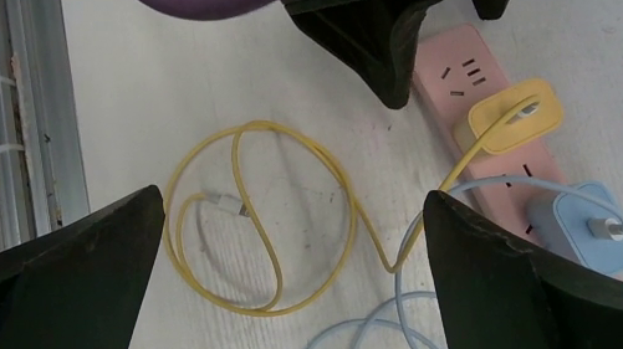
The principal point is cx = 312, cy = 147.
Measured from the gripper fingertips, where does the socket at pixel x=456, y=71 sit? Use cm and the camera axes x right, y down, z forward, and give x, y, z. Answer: (8.9, -6.1, 13.1)
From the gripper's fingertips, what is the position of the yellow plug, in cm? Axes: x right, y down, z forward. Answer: (11.6, -3.0, 8.1)
